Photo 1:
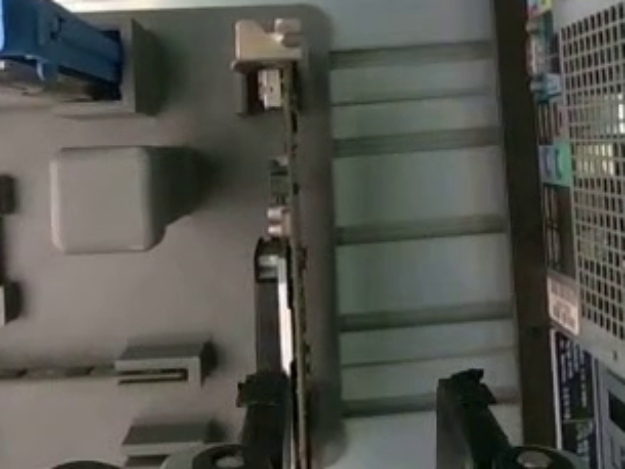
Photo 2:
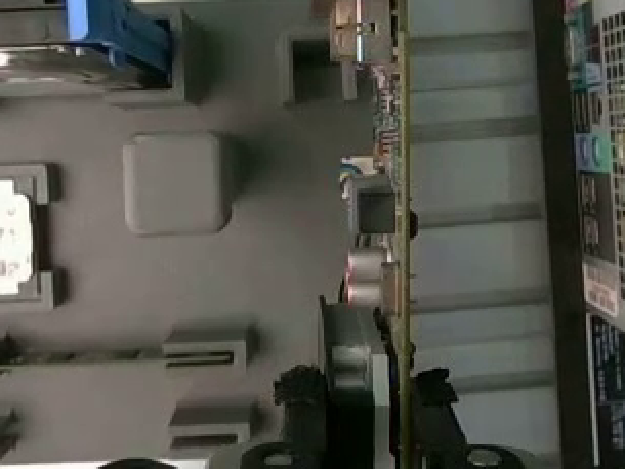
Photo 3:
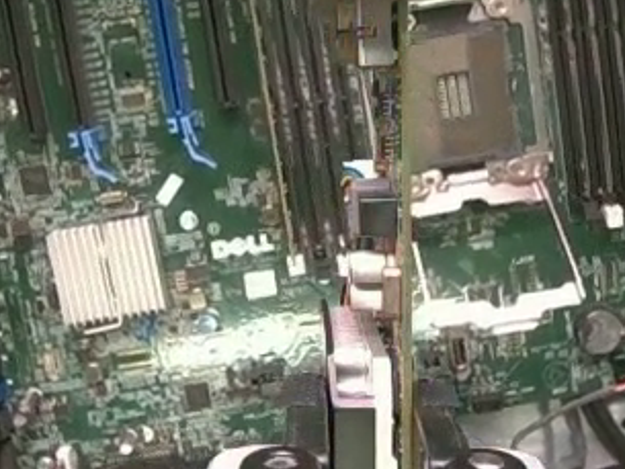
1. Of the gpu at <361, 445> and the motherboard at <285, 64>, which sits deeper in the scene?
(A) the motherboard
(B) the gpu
A
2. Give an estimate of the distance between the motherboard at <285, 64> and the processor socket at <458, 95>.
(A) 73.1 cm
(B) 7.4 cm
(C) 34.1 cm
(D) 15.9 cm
B
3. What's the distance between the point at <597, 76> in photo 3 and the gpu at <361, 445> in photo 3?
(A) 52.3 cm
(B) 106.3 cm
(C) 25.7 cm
C
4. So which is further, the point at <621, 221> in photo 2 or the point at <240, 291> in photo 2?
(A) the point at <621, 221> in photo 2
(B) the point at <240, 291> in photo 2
B
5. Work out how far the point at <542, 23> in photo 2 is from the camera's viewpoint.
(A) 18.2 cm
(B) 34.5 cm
B
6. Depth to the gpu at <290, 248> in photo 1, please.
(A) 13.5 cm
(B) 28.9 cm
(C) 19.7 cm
B
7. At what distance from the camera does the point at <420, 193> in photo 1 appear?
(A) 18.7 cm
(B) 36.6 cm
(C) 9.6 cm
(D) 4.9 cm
B
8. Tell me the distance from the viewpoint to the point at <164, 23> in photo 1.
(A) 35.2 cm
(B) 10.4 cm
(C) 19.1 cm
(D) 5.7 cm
A
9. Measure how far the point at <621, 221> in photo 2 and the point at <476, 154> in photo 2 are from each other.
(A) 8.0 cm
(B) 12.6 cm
A
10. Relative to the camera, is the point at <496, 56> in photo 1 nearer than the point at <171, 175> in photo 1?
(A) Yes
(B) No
B
